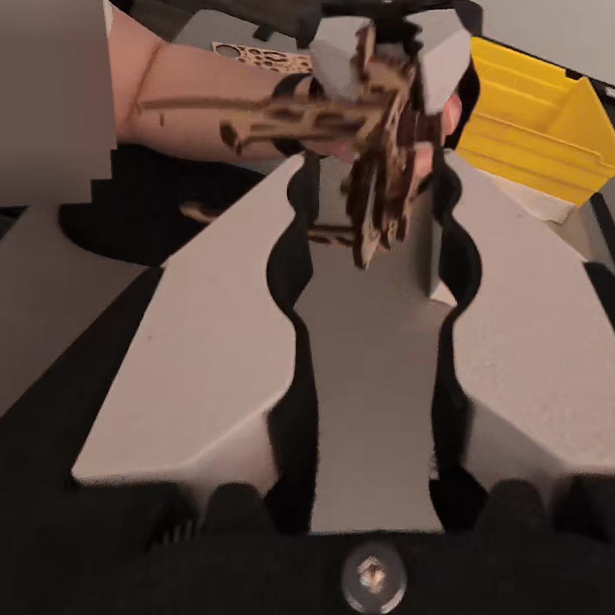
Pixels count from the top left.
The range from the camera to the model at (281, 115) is 6 inches.
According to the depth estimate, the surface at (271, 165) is 21 inches from the camera.
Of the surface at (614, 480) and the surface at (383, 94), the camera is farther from the surface at (383, 94).
